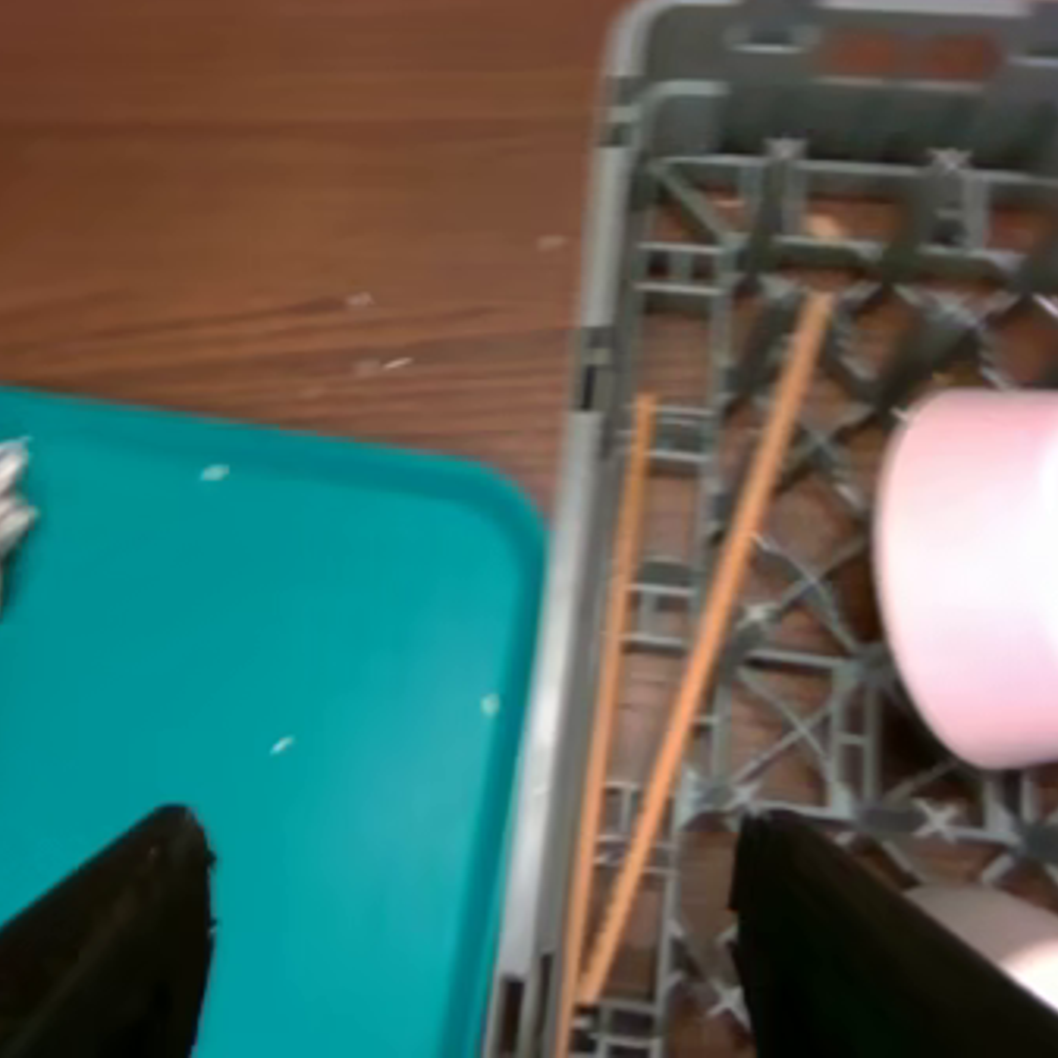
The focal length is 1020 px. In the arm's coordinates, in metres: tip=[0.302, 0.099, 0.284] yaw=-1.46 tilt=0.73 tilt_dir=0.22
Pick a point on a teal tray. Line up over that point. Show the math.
Teal tray: pixel (252, 651)
Spot straight below the gripper: (546, 819)
Offset right in the image ~ -0.119 m
Offset up in the image ~ 0.062 m
Image right, in the arm's axes = (cos(yaw), sin(yaw)) = (cos(-1.46), sin(-1.46)) = (0.111, -0.994)
Image up, in the arm's axes = (-sin(yaw), cos(yaw)) = (0.994, 0.111)
Move = offset right * image right + offset up * image up = -0.119 * (0.111, -0.994) + 0.062 * (0.994, 0.111) = (0.048, 0.125) m
New position = tip + move = (0.302, 0.099) + (0.048, 0.125) = (0.350, 0.224) m
Distance to move = sqrt(0.048**2 + 0.125**2) = 0.134 m
Lined up to begin with (within 0.02 m)? 0.134 >= 0.02, so no
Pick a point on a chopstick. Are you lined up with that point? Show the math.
Chopstick: pixel (645, 403)
Spot straight below the gripper: (546, 819)
Offset right in the image ~ 0.038 m
Offset up in the image ~ 0.156 m
Image right, in the arm's axes = (cos(yaw), sin(yaw)) = (cos(-1.46), sin(-1.46)) = (0.111, -0.994)
Image up, in the arm's axes = (-sin(yaw), cos(yaw)) = (0.994, 0.111)
Move = offset right * image right + offset up * image up = 0.038 * (0.111, -0.994) + 0.156 * (0.994, 0.111) = (0.159, -0.020) m
New position = tip + move = (0.302, 0.099) + (0.159, -0.020) = (0.461, 0.079) m
Distance to move = sqrt(0.159**2 + (-0.020)**2) = 0.160 m
Lined up (within 0.02 m)? 0.160 >= 0.02, so no
